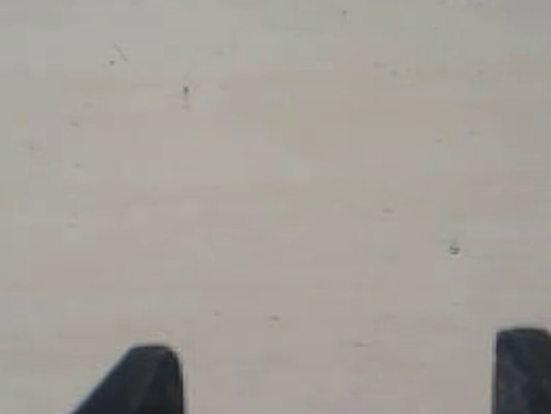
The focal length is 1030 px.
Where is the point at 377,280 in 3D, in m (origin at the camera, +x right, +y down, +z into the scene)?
(0.040, 0.029, 0.410)

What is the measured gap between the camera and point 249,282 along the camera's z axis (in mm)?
415

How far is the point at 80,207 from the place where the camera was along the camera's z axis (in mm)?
460

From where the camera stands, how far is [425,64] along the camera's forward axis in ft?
1.79

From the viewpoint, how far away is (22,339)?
1.301 feet

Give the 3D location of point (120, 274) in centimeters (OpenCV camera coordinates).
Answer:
(-6.2, 2.7, 42.3)

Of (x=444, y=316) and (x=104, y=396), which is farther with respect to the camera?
(x=444, y=316)

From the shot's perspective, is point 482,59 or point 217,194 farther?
point 482,59

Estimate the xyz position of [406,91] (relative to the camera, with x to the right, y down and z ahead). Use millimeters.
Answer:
(67, -59, 525)

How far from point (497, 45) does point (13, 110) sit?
0.846 feet

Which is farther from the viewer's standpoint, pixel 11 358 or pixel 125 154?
pixel 125 154

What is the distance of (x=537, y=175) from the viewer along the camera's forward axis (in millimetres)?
460

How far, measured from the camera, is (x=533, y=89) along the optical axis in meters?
0.52

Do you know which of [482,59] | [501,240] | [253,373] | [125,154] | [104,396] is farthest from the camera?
[482,59]

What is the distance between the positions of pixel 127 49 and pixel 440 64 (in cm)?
17.4

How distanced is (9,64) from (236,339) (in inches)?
10.04

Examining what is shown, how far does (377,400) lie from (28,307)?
0.14 m

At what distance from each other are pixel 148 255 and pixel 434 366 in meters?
0.13

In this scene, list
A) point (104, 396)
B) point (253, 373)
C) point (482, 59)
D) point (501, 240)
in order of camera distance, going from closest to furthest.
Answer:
point (104, 396) → point (253, 373) → point (501, 240) → point (482, 59)

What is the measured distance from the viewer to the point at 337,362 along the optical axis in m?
0.38

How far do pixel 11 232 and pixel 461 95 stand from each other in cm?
22.7

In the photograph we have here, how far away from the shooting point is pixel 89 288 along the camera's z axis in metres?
0.42

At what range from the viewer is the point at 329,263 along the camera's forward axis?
1.381ft
